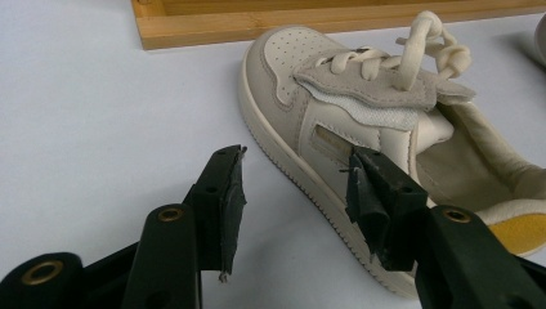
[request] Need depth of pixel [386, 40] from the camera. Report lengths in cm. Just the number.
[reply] 24.4
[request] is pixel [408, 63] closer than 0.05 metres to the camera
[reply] no
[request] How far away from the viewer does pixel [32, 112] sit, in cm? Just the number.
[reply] 14.2
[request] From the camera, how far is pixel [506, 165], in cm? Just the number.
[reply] 11.6
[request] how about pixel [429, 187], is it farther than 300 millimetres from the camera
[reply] no
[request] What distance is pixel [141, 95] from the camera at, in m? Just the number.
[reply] 0.161
